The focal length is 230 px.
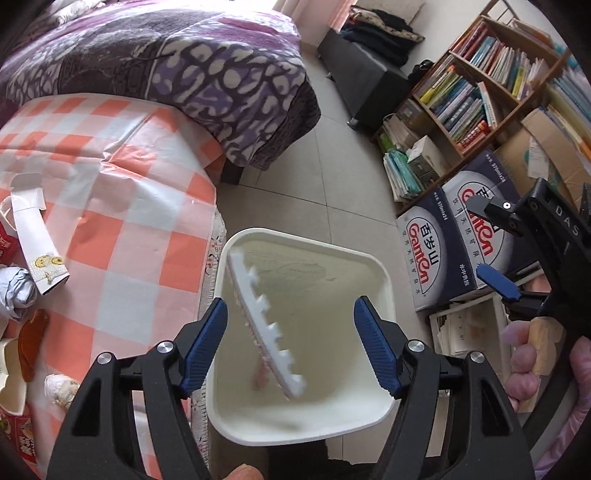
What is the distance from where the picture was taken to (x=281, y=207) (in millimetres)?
622

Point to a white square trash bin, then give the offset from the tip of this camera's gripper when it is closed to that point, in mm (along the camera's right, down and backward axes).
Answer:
[384, 281], offset (129, 16, -162)

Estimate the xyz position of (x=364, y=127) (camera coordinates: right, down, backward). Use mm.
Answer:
(384, -611, -1038)

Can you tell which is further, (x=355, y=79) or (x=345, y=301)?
(x=355, y=79)

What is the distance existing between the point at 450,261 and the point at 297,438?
2.091ft

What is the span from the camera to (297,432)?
0.550 feet

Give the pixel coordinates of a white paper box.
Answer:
(35,236)

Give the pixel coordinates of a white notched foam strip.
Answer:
[272, 329]

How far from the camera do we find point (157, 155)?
24.3 cm

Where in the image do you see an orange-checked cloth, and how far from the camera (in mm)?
(122, 229), 182 mm

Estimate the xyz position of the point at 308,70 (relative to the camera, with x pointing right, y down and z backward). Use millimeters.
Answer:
(126, -1270, -1305)

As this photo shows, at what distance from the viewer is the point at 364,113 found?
3.050 ft

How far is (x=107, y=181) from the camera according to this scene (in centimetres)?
18.4

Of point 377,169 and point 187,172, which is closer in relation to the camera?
point 187,172

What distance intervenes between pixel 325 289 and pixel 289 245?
15.1 centimetres

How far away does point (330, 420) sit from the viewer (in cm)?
20.2

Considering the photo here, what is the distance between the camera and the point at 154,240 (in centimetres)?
19.4

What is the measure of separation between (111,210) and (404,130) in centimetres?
103.9

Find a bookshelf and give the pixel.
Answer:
[477,78]

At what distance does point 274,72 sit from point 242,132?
12.7 cm

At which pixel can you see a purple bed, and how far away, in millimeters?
(177, 74), 276 millimeters

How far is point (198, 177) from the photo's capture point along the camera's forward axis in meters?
0.272

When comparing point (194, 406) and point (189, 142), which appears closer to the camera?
point (194, 406)
